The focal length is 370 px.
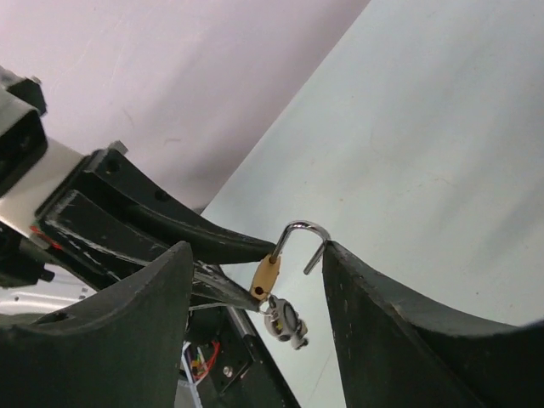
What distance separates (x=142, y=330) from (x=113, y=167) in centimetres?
15.2

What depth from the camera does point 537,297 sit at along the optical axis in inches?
12.91

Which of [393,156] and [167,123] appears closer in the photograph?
[393,156]

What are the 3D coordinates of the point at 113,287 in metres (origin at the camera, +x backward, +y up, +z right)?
(-0.094, -0.022, -0.041)

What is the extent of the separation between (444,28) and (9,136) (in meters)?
0.59

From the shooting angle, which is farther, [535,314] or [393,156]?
[393,156]

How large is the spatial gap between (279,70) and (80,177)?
63.0cm

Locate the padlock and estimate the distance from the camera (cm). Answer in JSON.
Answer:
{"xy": [266, 274], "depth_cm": 20.9}

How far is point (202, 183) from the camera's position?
0.80 metres

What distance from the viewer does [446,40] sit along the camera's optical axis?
537 millimetres

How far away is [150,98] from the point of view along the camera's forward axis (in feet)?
2.20

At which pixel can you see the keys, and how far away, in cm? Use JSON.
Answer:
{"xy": [286, 322], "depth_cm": 25.3}

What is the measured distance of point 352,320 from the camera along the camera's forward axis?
0.334ft

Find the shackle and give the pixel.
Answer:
[300,223]

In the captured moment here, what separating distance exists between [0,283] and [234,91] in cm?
55.1

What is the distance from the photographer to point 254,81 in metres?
0.75

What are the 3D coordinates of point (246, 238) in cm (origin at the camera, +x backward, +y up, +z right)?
(-21.4, -2.0, -1.5)

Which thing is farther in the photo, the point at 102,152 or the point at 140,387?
the point at 102,152

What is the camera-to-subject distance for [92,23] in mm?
576

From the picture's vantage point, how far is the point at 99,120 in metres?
0.65
